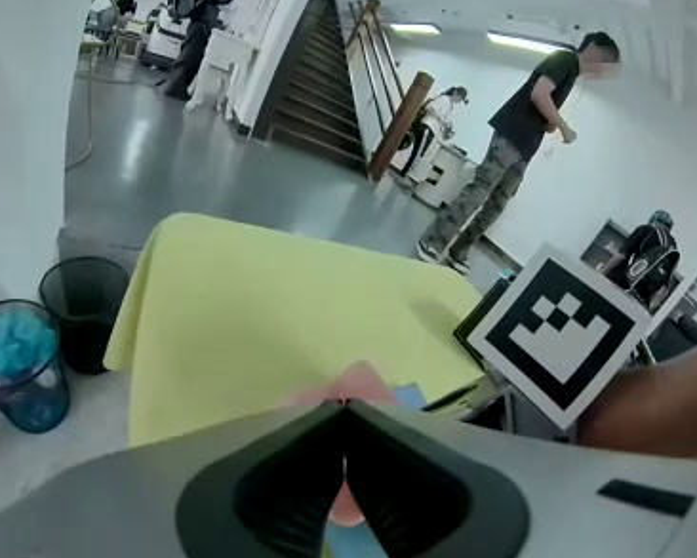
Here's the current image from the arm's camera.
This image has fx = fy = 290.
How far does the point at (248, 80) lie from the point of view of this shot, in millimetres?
Depth: 2089mm.

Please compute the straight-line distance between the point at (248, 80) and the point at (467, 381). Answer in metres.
About 2.74m apart.

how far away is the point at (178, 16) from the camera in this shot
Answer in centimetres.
Maybe 182cm.

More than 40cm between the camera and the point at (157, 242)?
no

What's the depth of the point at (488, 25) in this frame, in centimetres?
Somewhere near 266cm.

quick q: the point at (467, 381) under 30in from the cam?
yes

